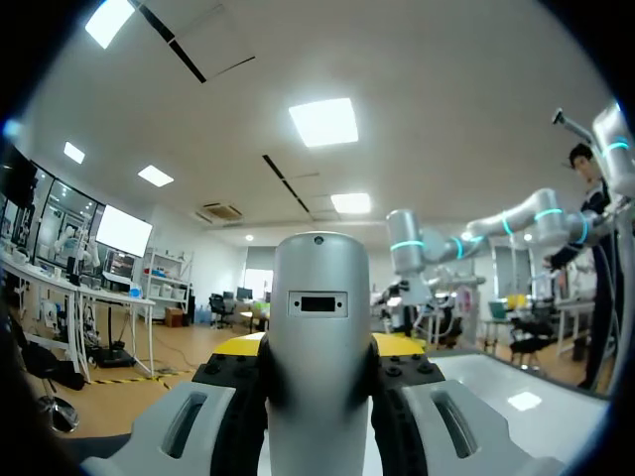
Estimate the camera's range to the point at (217, 152).
[a] 0.67 metres
[b] 2.32 metres
[c] 1.25 metres
b
Does the point at (330, 124) sit beyond the 4.2 metres mark from the camera?
[a] No
[b] Yes
a
Work out how far the point at (361, 77) is from the camera's viewpoint.
[a] 0.81 metres
[b] 1.36 metres
b
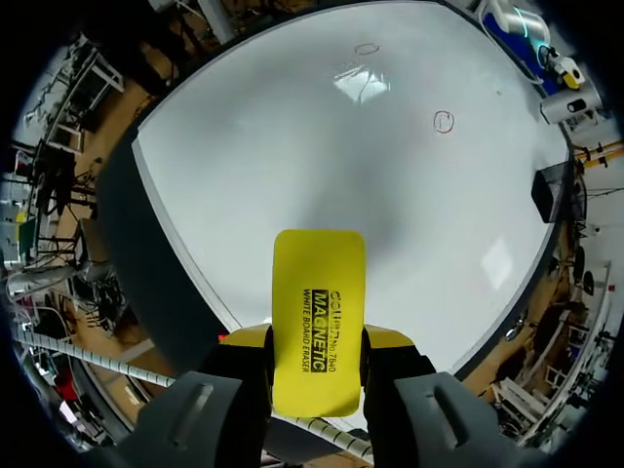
Estimate the camera's range to the point at (254, 246).
[a] 0.13 metres
[b] 0.20 metres
b
Does the eraser located at (319, 316) sit beyond the 0.2 metres mark from the camera?
[a] No
[b] Yes
a
Work out how far the point at (237, 141) is from the camera's viewpoint.
[a] 0.20 metres
[b] 0.10 metres
a
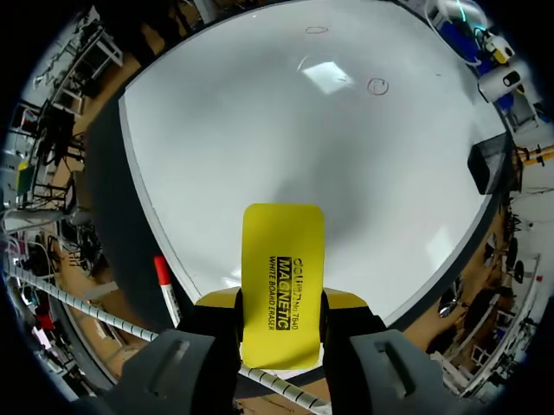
Estimate the camera's range to the point at (250, 317).
[a] 0.21 metres
[b] 0.09 metres
[c] 0.13 metres
[d] 0.32 metres
b
Does the point at (306, 297) sit beyond the 0.04 metres mark from the camera?
[a] No
[b] Yes
b
Work out how far the point at (272, 252) is from the camera's viewpoint.
[a] 0.18 metres
[b] 0.10 metres
b
